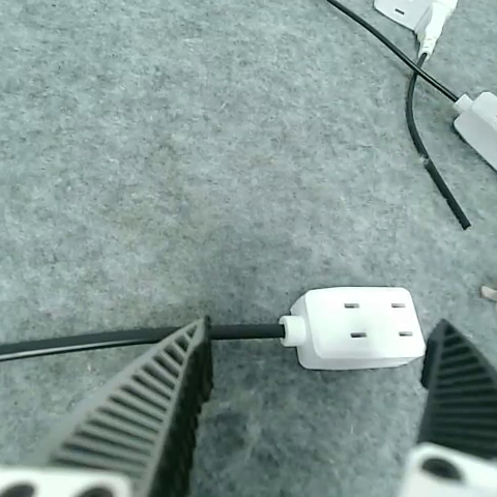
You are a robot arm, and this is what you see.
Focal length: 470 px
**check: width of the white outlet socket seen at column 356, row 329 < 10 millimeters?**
No

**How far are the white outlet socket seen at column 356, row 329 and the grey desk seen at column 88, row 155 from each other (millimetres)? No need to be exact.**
132 millimeters

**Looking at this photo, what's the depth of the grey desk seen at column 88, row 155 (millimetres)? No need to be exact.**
199 millimeters

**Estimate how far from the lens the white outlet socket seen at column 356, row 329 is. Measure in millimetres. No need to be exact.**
178 millimeters

